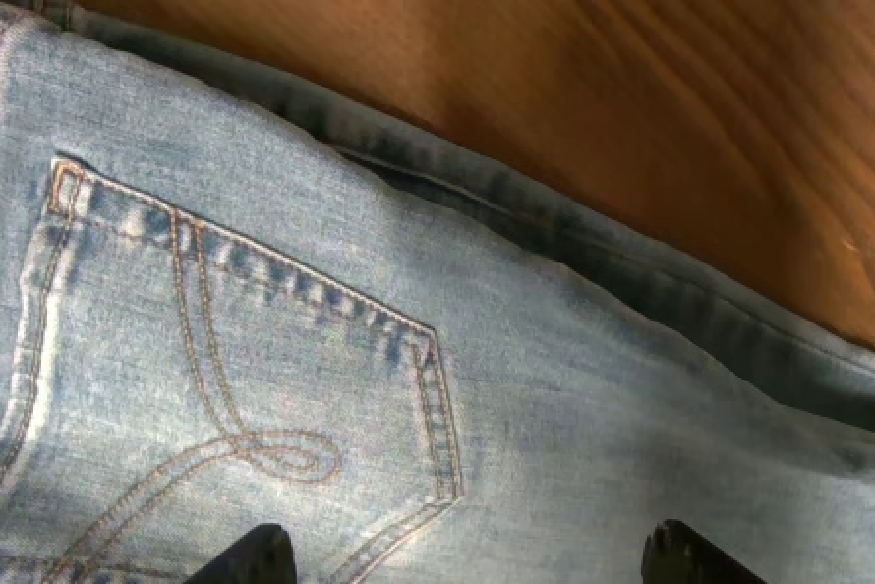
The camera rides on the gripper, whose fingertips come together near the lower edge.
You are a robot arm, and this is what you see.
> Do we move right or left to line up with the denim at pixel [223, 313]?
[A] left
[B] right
A
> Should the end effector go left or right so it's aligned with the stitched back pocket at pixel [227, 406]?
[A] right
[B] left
B
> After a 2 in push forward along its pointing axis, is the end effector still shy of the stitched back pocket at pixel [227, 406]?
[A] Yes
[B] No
A
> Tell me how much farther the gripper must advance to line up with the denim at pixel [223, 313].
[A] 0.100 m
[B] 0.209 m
A
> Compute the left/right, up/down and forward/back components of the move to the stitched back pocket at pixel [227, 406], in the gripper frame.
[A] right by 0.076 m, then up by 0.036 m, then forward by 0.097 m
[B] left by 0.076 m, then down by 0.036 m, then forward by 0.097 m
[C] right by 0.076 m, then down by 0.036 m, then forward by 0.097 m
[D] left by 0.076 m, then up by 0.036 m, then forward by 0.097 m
B
